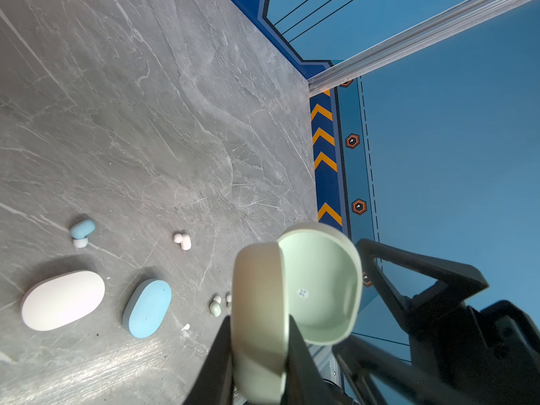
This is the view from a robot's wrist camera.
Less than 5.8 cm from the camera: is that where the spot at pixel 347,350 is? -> No.
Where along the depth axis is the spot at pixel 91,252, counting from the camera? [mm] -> 237 mm.
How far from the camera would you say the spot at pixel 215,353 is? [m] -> The spot at pixel 215,353 sits about 0.071 m away.
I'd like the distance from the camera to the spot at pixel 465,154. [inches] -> The spot at pixel 465,154 sits about 22.8 in away.
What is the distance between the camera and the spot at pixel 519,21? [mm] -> That's 541 mm.
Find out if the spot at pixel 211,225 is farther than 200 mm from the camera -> Yes.
